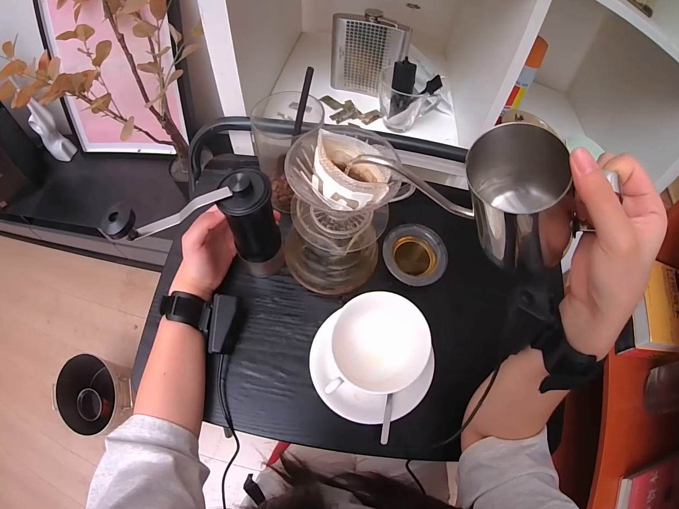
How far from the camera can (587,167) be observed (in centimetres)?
14.8

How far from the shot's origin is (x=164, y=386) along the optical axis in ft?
1.001

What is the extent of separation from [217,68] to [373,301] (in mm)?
364

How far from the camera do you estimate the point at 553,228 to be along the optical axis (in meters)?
0.193

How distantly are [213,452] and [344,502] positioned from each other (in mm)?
746

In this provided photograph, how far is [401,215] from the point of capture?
494mm

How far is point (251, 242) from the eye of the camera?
0.370 meters

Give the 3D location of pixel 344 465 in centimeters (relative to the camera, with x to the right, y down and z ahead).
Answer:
(1.3, 33.8, 47.0)

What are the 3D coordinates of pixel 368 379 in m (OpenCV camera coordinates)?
(0.029, 0.119, 0.311)

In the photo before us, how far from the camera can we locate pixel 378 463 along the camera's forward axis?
45.3cm

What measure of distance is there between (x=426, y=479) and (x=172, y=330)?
1.314 feet

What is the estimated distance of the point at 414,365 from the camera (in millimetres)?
318

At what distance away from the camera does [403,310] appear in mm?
332

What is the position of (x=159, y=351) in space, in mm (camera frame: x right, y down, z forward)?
(-195, 105, 322)

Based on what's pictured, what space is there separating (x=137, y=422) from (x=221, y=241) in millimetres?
235

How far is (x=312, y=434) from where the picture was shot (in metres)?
0.346
